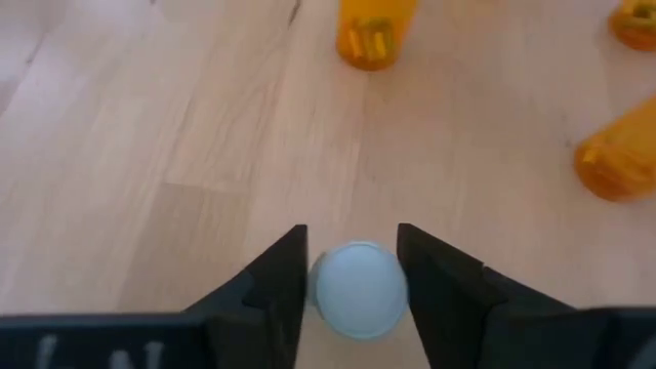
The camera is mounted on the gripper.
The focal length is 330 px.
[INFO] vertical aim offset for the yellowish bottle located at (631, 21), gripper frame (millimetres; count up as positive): 80
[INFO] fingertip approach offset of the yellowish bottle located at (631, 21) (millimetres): 139
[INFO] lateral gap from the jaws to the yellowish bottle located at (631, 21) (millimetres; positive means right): 183
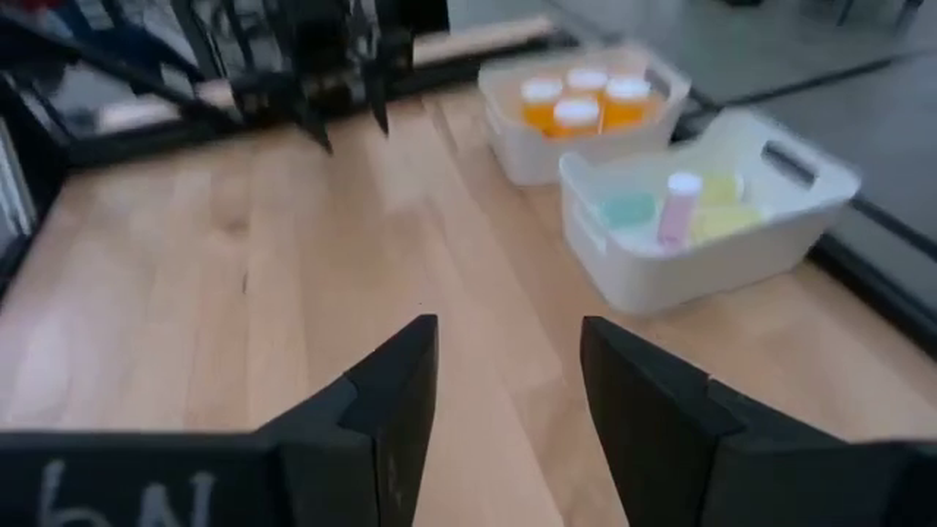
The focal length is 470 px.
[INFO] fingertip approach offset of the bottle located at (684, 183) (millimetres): 291
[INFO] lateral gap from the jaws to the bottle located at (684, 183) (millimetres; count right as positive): 166
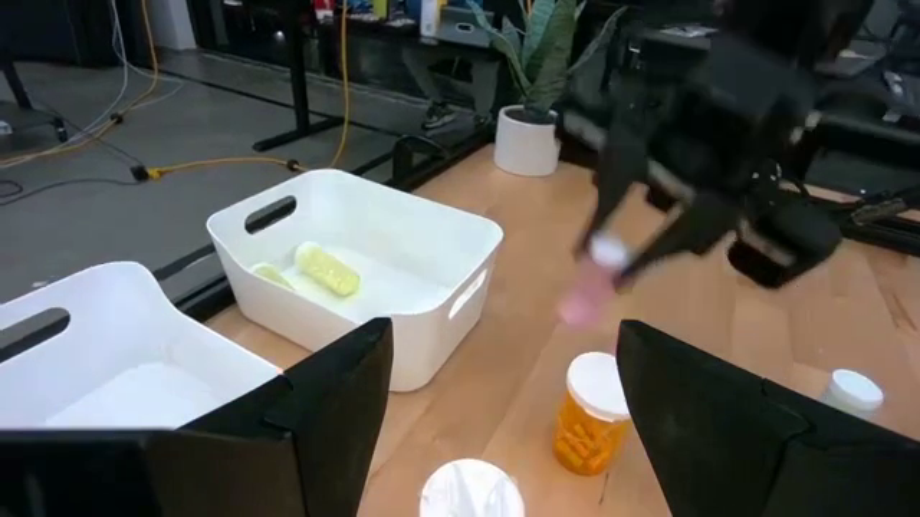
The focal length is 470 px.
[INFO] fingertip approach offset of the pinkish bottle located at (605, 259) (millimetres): 153
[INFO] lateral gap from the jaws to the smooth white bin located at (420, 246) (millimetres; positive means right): -50
